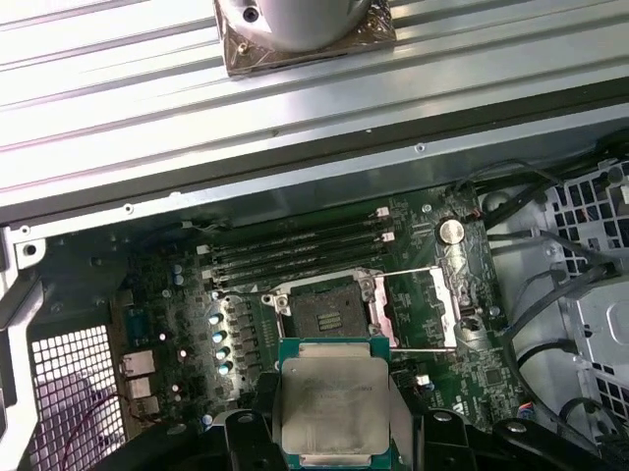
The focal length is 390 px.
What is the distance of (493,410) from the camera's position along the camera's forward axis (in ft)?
1.028

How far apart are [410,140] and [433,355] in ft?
0.668

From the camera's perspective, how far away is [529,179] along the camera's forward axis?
1.112ft

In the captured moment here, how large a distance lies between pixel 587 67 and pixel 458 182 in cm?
16.9

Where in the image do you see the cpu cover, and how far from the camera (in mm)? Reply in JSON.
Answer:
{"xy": [418, 309], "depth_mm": 320}

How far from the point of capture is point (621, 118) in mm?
180

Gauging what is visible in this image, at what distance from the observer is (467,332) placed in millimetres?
319

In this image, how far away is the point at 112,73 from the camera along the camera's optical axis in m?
0.367

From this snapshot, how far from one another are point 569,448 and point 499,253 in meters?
0.263

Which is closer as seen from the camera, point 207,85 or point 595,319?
point 595,319

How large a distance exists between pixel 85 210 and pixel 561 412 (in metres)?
0.357

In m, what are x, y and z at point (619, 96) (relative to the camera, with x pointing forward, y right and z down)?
(0.179, 0.143, -0.067)

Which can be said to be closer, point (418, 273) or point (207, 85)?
point (418, 273)

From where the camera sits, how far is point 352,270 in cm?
32.1

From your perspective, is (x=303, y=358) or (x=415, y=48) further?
(x=415, y=48)

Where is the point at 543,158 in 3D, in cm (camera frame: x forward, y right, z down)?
(30.7, 18.4, -6.5)

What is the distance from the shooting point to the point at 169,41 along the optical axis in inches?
14.52

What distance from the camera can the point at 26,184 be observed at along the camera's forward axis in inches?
14.08
